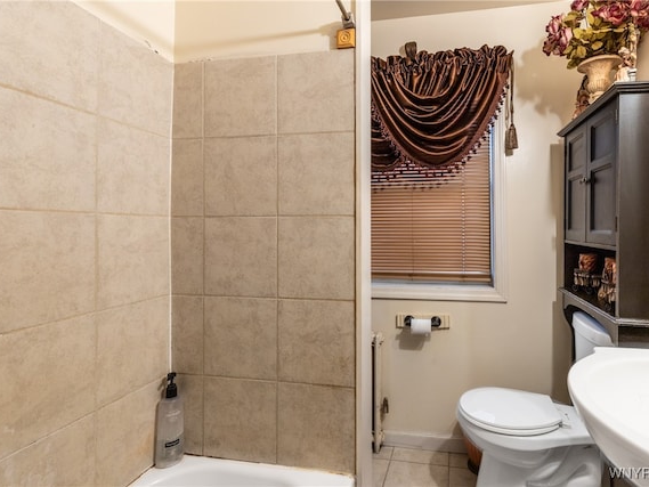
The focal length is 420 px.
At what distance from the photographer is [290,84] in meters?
1.21

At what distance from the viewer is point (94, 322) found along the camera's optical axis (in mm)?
994

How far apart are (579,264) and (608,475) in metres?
0.94

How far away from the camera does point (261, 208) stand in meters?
1.23

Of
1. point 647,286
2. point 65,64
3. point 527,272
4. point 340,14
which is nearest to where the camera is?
point 65,64

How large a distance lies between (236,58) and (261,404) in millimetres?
1036

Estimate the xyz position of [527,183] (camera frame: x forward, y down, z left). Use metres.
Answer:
(2.27, -0.32, -1.08)

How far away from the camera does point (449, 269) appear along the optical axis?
2.45 metres

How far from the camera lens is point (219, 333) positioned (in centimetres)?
126

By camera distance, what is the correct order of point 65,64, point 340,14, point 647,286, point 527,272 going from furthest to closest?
1. point 527,272
2. point 647,286
3. point 340,14
4. point 65,64

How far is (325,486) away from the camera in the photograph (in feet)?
3.74

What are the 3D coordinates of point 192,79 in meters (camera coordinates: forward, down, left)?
(1.27, -0.50, 0.41)

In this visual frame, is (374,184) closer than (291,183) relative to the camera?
No

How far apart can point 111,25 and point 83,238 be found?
1.78 ft

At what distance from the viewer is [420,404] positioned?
2.42 metres

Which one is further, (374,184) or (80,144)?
(374,184)

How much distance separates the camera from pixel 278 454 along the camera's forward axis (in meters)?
1.24

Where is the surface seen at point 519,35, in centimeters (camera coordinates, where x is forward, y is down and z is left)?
(225, -110, -103)

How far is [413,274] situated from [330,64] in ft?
5.13

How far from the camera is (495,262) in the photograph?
234 centimetres

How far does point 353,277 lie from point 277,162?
1.31 feet

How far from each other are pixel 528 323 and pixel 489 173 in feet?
2.76

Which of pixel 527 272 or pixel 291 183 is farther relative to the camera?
pixel 527 272
